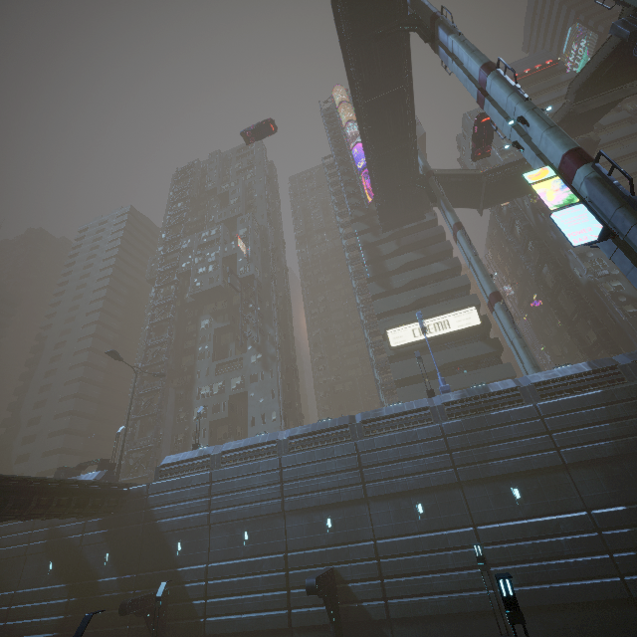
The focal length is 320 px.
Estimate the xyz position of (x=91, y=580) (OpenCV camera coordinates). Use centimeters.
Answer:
(-1738, 2005, 2434)

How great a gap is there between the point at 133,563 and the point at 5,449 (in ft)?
166

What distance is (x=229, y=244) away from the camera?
56.6m

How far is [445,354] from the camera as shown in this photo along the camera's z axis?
35.5 meters

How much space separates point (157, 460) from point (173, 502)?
2016 centimetres

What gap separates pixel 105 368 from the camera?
6172cm

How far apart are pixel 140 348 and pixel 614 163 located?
202 ft

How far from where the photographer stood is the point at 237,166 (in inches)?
2933

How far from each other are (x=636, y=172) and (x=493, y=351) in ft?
89.2

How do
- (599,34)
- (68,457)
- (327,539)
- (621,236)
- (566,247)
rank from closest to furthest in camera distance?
(621,236), (327,539), (566,247), (68,457), (599,34)

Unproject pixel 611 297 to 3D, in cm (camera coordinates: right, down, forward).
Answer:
(2948, -215, 3203)

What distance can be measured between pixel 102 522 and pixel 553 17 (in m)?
113

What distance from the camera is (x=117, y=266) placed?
72000 mm

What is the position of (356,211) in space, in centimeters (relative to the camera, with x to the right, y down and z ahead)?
(611, -1707, 5081)

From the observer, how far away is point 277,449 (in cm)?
2497

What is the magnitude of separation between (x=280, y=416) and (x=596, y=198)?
124ft

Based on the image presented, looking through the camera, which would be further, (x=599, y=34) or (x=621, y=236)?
(x=599, y=34)

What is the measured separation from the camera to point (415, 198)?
41812mm

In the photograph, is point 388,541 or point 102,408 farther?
point 102,408

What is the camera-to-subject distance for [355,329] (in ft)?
236

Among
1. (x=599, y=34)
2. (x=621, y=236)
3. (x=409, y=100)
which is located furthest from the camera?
(x=599, y=34)

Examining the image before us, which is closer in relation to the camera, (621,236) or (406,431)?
(621,236)

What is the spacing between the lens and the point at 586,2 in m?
62.6
